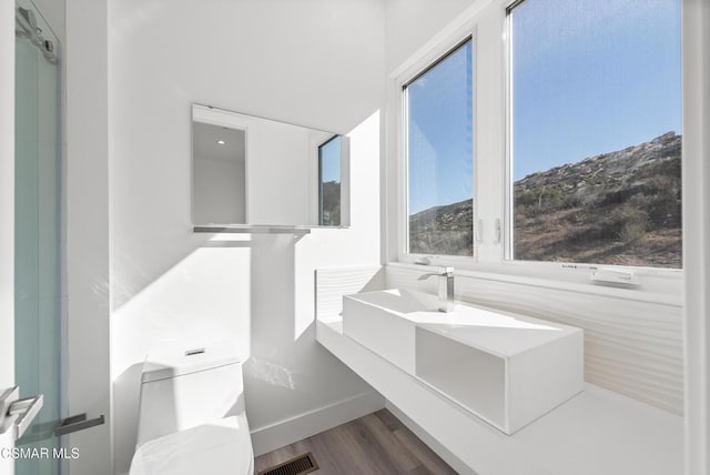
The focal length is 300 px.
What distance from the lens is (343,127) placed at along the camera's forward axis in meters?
1.88

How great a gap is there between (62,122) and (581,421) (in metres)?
2.02

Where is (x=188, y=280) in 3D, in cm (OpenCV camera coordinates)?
(-81, 21, 143)

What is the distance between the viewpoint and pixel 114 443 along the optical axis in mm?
1279

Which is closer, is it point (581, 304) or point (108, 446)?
point (581, 304)

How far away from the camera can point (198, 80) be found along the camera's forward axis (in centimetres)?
146

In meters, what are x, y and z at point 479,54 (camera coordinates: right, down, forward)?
(0.62, -0.90, 1.46)

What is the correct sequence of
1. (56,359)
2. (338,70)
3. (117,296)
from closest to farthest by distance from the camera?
(56,359)
(117,296)
(338,70)

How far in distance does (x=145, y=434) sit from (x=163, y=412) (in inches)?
3.4

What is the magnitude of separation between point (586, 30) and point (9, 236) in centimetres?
185

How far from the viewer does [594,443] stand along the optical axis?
0.73 m

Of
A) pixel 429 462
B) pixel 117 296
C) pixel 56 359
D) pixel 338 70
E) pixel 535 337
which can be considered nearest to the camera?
pixel 535 337

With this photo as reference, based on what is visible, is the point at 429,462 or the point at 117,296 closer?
the point at 117,296

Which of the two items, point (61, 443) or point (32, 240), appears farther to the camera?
point (61, 443)

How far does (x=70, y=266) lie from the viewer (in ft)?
3.83

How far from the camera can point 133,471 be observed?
0.98m

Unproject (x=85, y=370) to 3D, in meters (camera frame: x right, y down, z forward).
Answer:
(-1.08, 0.53, 1.19)

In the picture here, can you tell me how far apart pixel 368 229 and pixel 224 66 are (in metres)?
1.21

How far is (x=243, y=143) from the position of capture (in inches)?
61.2

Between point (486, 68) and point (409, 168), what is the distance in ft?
2.34

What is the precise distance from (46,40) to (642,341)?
2.16 meters

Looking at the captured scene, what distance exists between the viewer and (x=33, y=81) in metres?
0.90

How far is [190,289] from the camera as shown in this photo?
144 cm
